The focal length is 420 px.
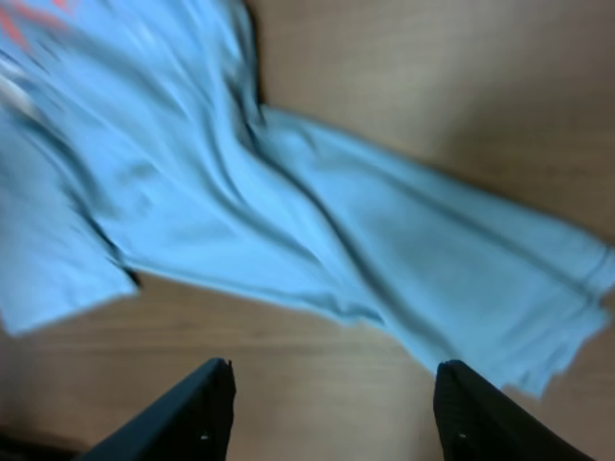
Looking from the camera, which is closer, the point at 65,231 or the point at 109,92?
the point at 109,92

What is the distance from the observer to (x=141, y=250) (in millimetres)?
373

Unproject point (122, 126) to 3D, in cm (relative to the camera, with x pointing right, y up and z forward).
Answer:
(-14.5, 8.2, 33.5)

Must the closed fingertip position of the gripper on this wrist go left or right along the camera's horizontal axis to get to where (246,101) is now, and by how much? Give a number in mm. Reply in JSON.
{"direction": "left", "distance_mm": 48}

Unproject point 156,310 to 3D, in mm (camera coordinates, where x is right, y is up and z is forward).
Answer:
(-139, -74, 394)

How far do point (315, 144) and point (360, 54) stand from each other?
65 mm

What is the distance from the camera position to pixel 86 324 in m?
0.432

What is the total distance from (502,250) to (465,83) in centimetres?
11.1

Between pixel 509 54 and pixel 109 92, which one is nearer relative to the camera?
pixel 509 54

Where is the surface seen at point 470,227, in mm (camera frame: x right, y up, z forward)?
(110, 2, 272)

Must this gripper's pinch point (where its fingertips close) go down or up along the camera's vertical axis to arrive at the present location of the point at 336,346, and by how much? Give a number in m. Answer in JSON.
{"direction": "down", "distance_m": 0.061}

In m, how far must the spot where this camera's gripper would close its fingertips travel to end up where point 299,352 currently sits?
0.272

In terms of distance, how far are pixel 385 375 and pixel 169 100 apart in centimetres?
27.3

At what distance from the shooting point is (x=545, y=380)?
29.2cm

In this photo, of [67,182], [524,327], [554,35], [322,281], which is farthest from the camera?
[67,182]

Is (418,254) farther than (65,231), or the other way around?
(65,231)

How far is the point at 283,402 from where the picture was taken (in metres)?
0.384

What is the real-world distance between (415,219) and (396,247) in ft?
0.084

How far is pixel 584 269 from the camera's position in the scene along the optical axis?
0.256 meters

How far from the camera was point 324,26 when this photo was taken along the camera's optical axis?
260 mm

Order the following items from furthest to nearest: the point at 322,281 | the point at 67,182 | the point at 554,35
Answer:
1. the point at 67,182
2. the point at 322,281
3. the point at 554,35

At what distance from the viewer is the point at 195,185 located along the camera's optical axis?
33.1 centimetres

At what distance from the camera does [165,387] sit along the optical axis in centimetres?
42.8

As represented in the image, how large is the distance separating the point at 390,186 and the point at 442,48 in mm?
91

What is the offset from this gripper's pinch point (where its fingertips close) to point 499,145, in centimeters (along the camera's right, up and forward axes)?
(11.3, 8.7, 15.5)

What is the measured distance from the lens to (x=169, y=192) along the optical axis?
34.3 cm

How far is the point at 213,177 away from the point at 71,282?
206 millimetres
